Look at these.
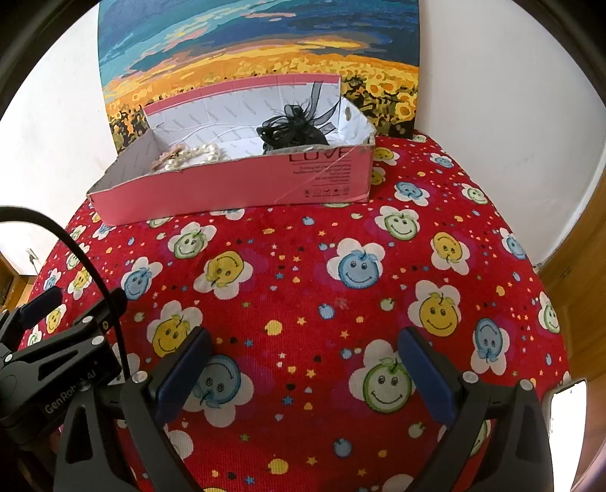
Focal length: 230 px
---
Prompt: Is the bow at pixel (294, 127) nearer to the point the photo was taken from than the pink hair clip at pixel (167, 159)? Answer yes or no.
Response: yes

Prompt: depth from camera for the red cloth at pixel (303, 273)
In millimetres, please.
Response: 146

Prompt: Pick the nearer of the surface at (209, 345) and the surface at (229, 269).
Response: surface at (209, 345)

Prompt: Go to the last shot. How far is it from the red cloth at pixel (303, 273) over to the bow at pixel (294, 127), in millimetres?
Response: 141

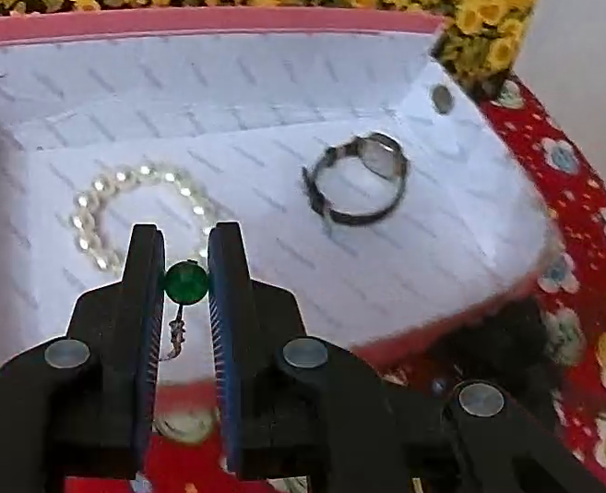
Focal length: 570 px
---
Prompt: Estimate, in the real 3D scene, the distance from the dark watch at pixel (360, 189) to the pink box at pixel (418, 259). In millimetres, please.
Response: 56

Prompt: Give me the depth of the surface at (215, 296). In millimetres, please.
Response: 103

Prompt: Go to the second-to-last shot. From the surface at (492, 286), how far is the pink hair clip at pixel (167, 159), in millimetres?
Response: 375

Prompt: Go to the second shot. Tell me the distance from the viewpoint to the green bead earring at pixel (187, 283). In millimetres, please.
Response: 124

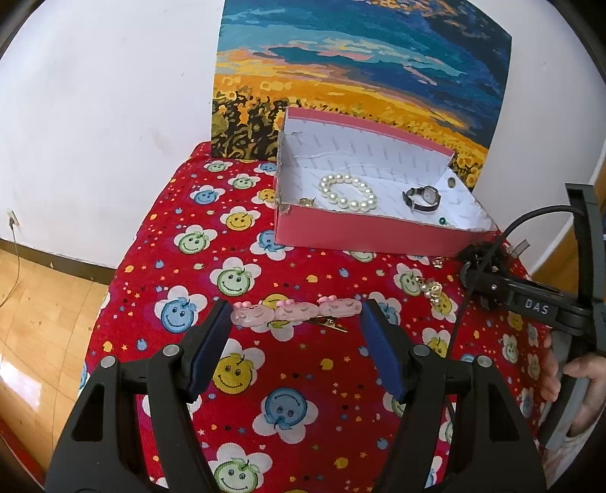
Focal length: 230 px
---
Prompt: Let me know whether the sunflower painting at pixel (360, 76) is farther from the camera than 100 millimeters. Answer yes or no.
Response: yes

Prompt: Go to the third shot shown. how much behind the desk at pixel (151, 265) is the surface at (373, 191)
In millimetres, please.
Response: 137

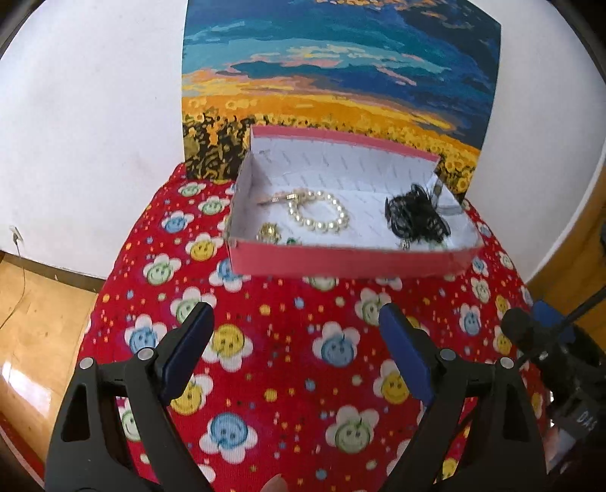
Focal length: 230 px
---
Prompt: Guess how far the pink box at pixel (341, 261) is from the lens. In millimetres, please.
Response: 202

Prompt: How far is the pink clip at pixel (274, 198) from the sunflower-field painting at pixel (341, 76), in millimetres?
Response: 190

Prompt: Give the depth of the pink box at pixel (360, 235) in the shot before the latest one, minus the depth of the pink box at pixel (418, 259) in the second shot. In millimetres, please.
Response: -106

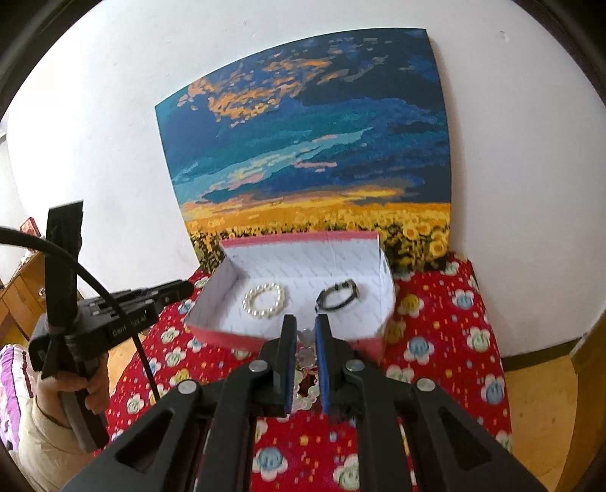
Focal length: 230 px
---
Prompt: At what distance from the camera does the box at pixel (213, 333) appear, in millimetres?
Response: 291

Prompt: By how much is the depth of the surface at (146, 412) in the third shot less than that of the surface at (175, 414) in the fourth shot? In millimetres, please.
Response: 21

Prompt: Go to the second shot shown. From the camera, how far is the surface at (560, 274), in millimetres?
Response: 339

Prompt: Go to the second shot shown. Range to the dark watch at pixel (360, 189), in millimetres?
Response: 337

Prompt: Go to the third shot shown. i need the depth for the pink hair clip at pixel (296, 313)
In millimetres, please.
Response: 105

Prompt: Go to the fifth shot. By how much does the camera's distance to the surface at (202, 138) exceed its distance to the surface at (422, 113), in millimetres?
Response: 100

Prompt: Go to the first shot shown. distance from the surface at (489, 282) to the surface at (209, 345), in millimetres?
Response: 190

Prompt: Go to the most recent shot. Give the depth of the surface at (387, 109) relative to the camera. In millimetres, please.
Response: 253

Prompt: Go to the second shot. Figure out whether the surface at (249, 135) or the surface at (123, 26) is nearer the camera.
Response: surface at (123, 26)

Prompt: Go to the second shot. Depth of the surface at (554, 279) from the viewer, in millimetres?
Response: 336

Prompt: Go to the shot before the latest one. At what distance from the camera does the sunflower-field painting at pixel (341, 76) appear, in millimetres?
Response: 250

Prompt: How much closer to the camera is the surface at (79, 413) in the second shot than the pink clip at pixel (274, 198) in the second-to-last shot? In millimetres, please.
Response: 209

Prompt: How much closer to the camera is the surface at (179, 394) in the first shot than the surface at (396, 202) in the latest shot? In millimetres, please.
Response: 250

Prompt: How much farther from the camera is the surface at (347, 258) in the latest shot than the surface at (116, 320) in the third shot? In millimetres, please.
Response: 233

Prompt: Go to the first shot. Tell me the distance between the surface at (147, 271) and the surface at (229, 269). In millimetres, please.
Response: 71

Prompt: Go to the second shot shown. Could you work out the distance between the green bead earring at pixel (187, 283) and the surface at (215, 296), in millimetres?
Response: 24

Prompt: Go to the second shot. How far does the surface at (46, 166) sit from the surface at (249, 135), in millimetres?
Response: 123

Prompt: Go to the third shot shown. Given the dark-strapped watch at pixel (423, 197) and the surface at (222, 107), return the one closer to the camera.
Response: surface at (222, 107)

